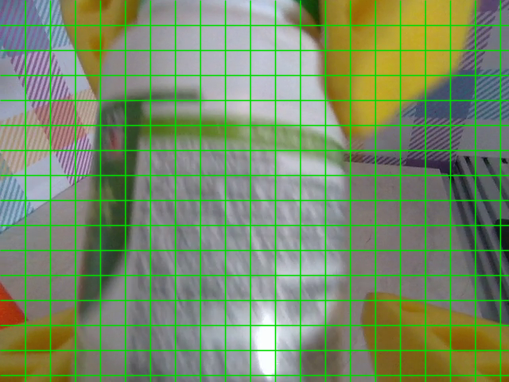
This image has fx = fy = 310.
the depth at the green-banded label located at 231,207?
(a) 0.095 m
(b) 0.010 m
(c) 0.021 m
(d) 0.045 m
d
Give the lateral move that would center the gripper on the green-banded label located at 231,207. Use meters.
0.004 m left.
